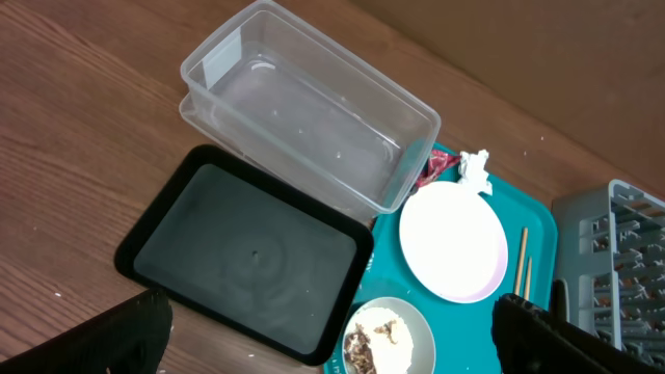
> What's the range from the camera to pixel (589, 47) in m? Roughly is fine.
Roughly 0.55 m.
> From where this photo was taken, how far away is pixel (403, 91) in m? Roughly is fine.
About 0.48 m.
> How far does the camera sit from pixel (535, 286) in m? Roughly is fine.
It's roughly 0.54 m from the lens.
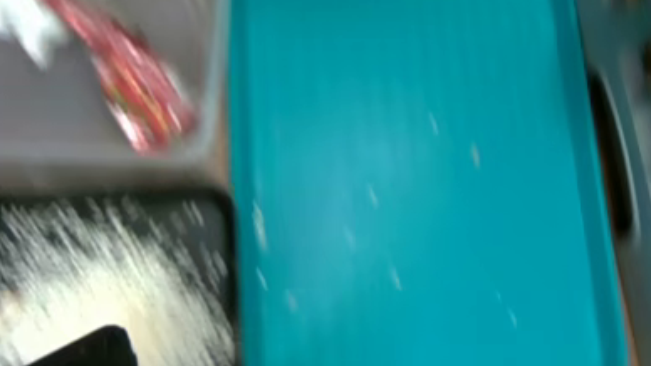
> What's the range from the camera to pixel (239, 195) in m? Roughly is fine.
Roughly 0.42 m.
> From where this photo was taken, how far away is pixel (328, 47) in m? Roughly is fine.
About 0.44 m.
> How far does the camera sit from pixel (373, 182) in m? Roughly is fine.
It's roughly 0.43 m from the lens.
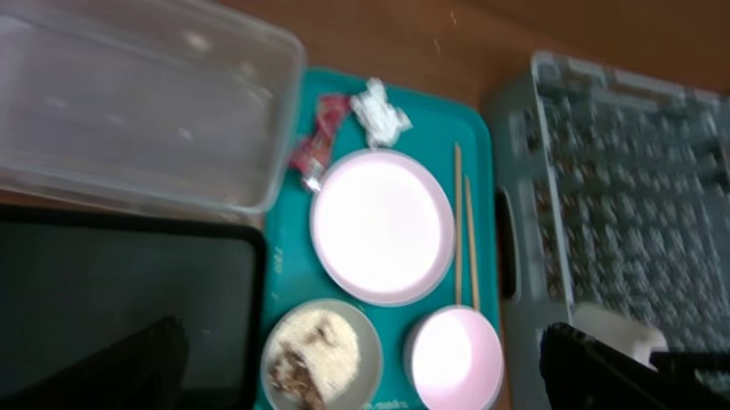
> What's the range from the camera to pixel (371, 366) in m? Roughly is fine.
Roughly 0.39 m.
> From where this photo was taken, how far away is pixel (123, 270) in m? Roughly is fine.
About 0.35 m.
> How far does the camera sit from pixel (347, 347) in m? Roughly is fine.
It's roughly 0.40 m from the lens.
